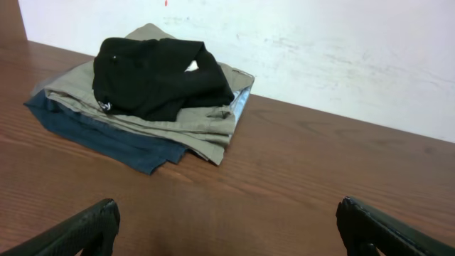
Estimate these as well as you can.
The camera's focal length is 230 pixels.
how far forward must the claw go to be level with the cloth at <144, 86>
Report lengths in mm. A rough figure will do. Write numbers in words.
two hundred fifty-two millimetres

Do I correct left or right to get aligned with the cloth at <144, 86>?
left

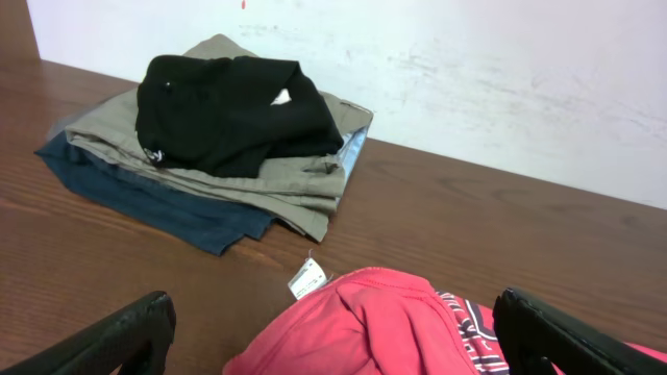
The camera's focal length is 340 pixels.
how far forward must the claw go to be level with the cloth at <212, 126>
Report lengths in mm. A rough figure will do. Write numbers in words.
two hundred fifty-two millimetres

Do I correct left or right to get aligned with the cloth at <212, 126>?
left

